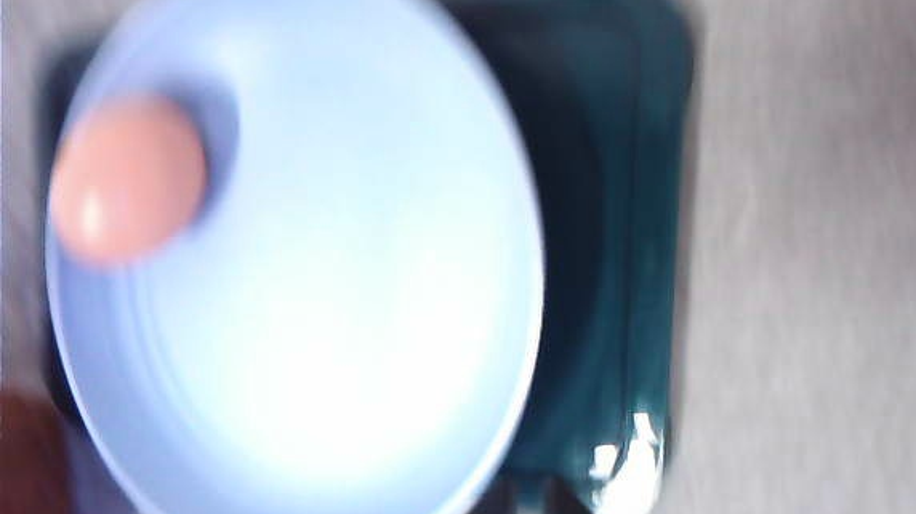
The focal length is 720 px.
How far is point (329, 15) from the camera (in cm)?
22.7
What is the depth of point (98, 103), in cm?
25.2
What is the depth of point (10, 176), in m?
0.311
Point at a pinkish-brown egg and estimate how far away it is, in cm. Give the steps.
Pixel: (130, 167)
Edges: (54, 224), (198, 134)
Span in the image = sqrt((198 - 54)^2 + (224 - 134)^2) = 170 px
Real span ≈ 5.3 cm
Distance from the camera = focal length * real span / span in the image = 720 * 5.3 / 170 = 22.4 cm
